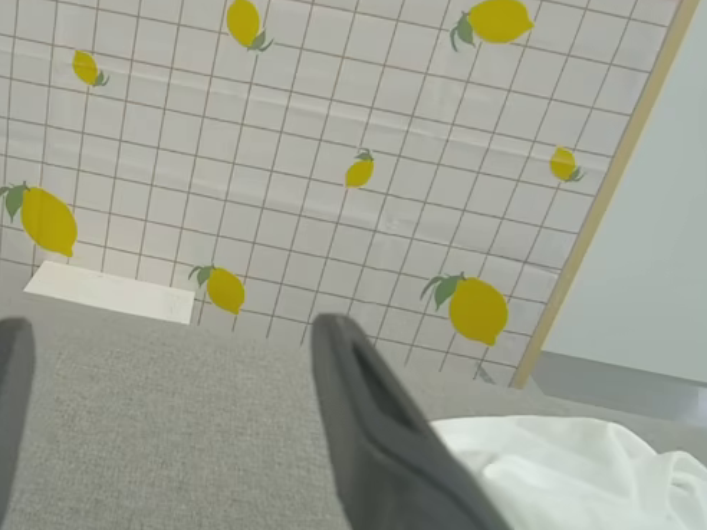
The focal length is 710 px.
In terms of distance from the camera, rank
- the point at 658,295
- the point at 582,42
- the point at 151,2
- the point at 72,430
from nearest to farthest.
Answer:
the point at 72,430 < the point at 151,2 < the point at 582,42 < the point at 658,295

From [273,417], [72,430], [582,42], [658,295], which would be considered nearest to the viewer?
[72,430]

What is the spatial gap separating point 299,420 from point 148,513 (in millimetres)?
111

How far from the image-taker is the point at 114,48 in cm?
78.8

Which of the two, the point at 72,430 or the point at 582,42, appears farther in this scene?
the point at 582,42

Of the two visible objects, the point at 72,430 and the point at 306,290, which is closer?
the point at 72,430

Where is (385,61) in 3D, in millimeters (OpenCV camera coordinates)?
(32, -230, 842)

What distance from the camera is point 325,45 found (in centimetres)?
82.5

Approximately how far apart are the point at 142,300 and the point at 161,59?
0.968 ft

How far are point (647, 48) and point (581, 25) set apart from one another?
0.252ft

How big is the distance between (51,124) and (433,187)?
0.468 m

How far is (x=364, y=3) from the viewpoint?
0.815 meters

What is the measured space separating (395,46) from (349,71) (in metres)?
0.054

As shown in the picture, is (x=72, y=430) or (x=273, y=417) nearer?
(x=72, y=430)

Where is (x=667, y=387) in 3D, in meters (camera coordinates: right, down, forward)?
(0.477, 0.194, 1.276)

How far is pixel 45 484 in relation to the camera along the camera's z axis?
26.6 cm

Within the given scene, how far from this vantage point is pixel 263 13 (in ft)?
2.627

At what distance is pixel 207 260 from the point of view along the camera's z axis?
2.985 feet

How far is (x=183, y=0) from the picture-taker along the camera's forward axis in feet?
2.562

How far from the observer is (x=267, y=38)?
2.666 ft

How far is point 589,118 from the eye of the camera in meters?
0.899

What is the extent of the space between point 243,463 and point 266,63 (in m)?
0.598

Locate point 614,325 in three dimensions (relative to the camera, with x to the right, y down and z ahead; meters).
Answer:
(0.381, 0.093, 1.217)
